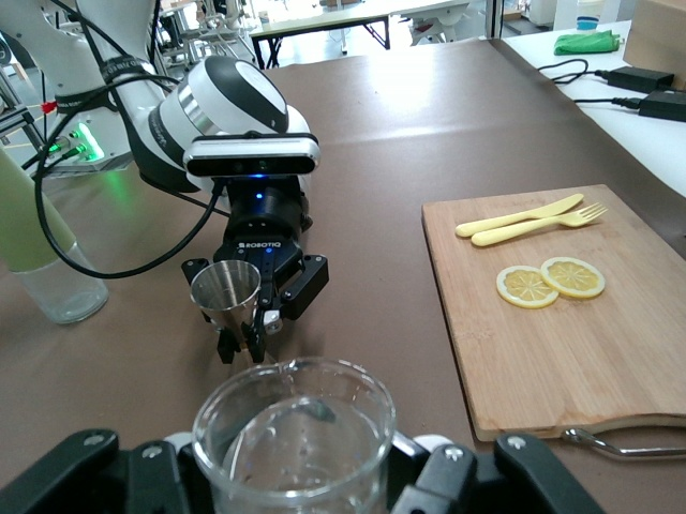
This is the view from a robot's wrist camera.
front-most of the spot at pixel column 309, row 170, the tumbler at column 295, row 434: The tumbler at column 295, row 434
the spot at pixel column 215, row 481 depth value: 9.4cm
distance from camera to the spot at pixel column 353, row 449: 12.5cm
